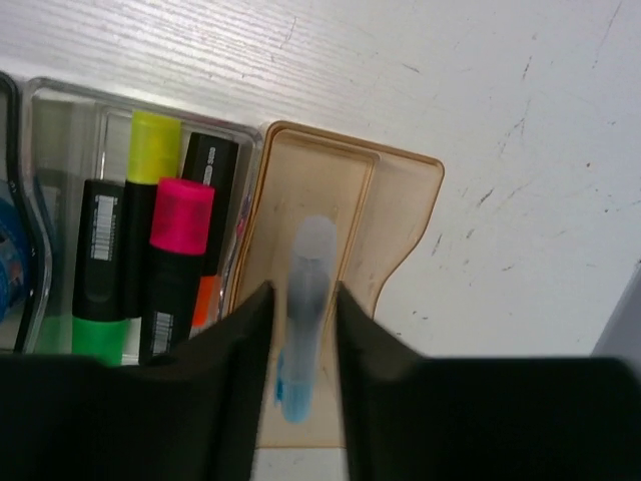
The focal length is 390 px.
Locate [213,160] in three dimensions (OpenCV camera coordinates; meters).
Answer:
(-0.053, -0.043, 0.195)

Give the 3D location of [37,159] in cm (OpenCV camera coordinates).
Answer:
(-13.8, -4.2, 18.8)

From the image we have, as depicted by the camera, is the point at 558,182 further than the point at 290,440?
No

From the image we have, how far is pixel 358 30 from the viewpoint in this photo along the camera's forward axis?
204 millimetres

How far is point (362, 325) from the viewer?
101mm

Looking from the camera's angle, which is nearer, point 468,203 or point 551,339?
point 468,203

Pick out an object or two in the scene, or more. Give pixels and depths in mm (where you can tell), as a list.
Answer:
- blurred light blue stick (303,331)
- tan bin (401,190): 241 mm

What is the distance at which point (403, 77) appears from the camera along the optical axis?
218mm

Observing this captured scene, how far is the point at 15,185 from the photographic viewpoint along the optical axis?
0.138 metres

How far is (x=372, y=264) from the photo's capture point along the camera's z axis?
254mm

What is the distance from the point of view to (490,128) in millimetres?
241

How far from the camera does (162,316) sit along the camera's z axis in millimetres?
198

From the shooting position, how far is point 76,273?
0.198 metres

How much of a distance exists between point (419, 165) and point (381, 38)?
7.4cm

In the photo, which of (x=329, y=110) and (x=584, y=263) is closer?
(x=329, y=110)

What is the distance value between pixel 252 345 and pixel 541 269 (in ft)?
0.868

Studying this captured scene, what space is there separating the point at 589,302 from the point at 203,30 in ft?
1.106

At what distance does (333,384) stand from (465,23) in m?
0.242
